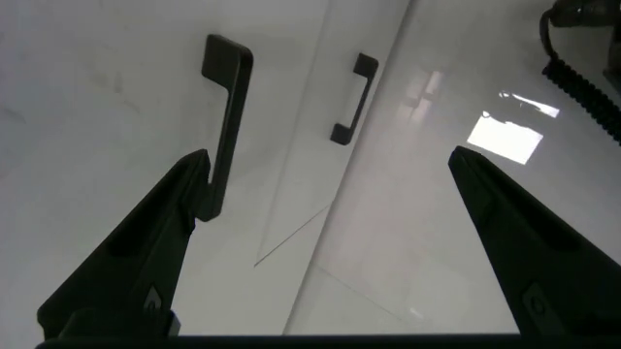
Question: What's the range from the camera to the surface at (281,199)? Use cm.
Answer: 31 cm.

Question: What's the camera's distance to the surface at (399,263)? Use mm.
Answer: 605 mm.

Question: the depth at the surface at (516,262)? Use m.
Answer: 0.09 m.

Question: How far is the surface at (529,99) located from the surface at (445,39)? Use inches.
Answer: 6 in.

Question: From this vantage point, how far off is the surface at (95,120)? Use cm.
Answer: 12 cm.

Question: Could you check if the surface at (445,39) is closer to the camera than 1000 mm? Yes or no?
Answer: Yes.

